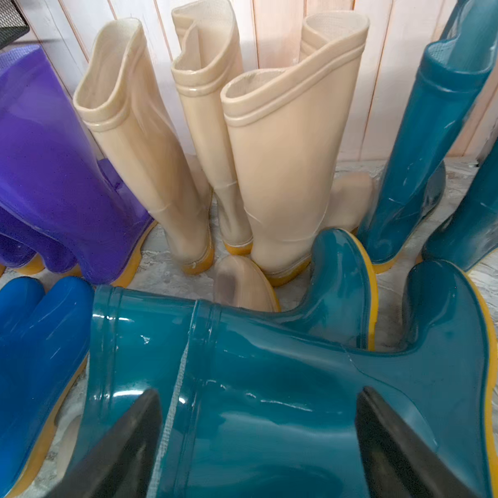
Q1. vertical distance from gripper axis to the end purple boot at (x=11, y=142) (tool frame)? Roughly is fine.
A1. Approximately 54 millimetres up.

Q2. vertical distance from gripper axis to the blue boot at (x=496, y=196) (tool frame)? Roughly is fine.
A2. Approximately 15 millimetres up.

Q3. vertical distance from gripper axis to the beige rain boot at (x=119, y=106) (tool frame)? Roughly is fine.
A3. Approximately 82 millimetres up.

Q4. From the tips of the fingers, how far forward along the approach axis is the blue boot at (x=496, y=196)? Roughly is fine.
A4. 177 millimetres.

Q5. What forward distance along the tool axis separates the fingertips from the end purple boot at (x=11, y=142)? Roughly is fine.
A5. About 195 millimetres, forward only.

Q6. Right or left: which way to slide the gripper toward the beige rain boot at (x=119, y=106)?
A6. The beige rain boot at (x=119, y=106)? left.

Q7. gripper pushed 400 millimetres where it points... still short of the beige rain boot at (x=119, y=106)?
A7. Nope.

